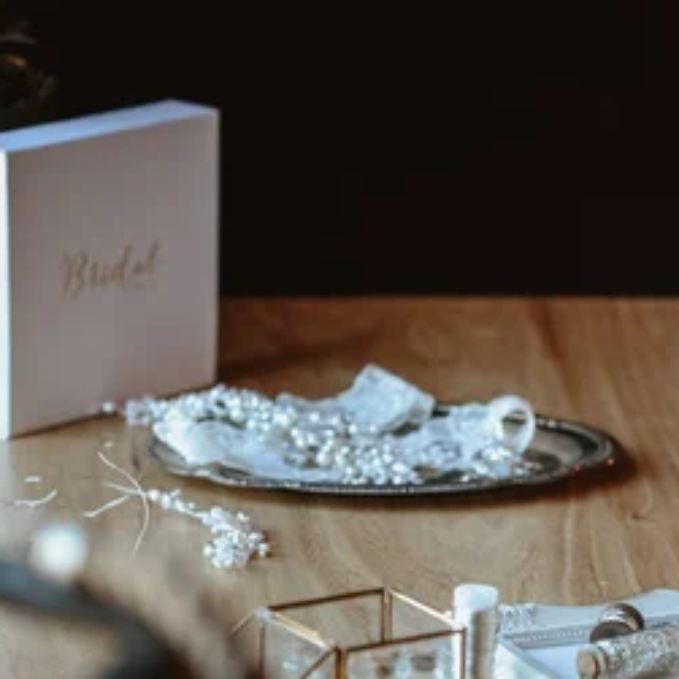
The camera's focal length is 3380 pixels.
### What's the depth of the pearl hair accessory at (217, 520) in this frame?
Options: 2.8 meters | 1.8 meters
1.8 meters

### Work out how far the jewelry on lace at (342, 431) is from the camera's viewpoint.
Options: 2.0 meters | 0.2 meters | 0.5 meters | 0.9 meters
2.0 meters

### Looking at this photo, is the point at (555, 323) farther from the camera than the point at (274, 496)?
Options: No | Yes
Yes

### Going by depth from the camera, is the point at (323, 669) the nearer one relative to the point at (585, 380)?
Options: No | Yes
Yes

